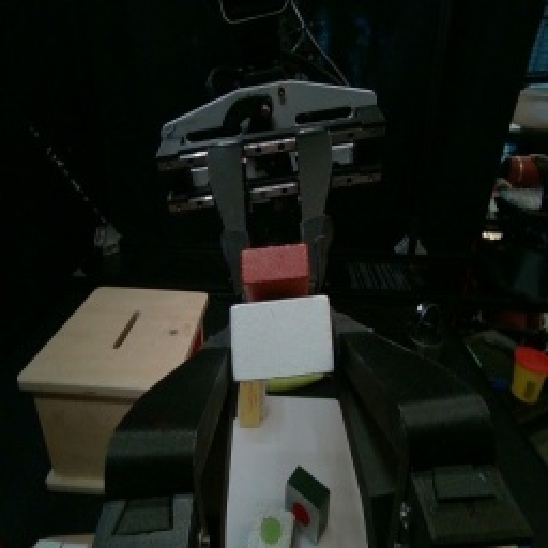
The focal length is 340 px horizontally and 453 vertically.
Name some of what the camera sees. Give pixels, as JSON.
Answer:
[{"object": "white rice block", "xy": [279, 345]}]

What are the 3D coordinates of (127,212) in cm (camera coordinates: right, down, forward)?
(-37.3, -12.0, 84.6)

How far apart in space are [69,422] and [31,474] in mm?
101

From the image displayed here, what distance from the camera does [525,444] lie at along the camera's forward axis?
0.40 metres

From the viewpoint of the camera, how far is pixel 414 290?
2.224 feet

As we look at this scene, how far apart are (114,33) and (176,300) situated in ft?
1.87

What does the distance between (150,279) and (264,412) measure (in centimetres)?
41.1

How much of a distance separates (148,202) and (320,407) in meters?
0.61

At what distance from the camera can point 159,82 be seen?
29.57 inches

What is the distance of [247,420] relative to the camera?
0.41 meters

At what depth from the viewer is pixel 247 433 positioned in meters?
0.41

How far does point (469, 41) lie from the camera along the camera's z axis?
26.52 inches

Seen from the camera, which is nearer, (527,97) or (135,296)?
(135,296)

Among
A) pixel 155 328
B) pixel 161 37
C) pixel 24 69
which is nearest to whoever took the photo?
pixel 155 328

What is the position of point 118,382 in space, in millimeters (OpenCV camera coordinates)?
(-141, 72, 303)

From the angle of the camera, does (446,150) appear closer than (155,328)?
No

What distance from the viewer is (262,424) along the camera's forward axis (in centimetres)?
41.5

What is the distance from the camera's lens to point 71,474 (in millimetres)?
348
